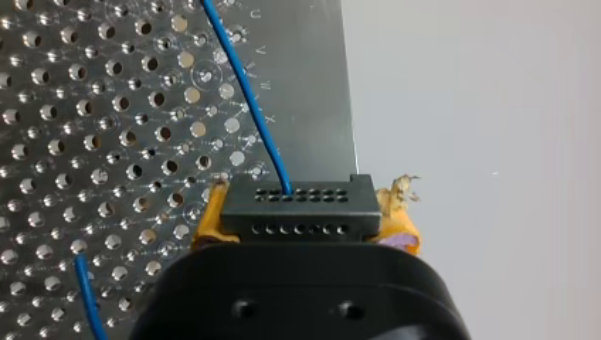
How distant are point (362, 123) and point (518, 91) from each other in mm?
108

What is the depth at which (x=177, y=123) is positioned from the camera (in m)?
0.253

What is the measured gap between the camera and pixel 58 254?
0.257 m

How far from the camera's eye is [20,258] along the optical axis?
255 mm

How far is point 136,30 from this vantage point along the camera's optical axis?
0.800ft

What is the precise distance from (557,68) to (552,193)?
0.086m

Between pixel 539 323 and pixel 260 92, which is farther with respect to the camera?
pixel 539 323

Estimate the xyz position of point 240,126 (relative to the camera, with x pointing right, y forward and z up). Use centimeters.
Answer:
(-3.8, 26.0, 3.4)

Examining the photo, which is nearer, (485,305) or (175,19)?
(175,19)

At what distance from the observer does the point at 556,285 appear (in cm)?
31.7

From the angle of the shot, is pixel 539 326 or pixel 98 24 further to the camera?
pixel 539 326

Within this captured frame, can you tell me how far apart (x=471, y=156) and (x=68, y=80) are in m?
0.257

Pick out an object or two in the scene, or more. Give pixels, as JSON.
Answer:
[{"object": "connector", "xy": [298, 207]}]

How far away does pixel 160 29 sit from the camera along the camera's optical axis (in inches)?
9.76

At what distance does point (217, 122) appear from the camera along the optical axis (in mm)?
258

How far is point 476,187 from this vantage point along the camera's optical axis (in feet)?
0.980

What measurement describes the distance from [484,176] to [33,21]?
29.6cm

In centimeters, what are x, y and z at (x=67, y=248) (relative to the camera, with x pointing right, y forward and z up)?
(-14.1, 25.7, -4.0)
